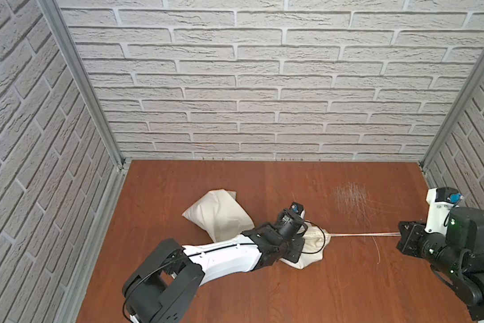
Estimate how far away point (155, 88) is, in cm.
103.1
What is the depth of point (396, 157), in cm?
125.1
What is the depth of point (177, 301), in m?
0.480
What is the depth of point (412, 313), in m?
0.880
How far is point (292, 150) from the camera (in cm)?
123.0
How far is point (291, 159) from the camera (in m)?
1.267
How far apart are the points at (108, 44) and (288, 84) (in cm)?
54.1
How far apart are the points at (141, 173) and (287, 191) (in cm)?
54.7
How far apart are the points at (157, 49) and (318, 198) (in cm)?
69.2
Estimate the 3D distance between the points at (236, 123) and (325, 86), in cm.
32.2
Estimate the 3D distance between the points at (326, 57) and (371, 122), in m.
0.307
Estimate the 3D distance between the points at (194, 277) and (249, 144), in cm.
78.9
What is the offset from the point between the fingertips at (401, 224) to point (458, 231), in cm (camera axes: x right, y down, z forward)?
-0.1, -0.8, -20.6
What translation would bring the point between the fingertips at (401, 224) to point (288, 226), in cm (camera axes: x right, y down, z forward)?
-25.4, 0.5, 0.0
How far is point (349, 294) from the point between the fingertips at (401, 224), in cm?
29.3
